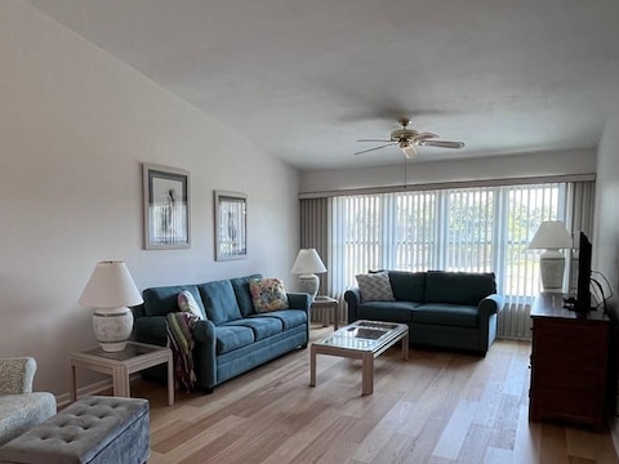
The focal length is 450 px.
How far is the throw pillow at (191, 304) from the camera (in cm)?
422.3
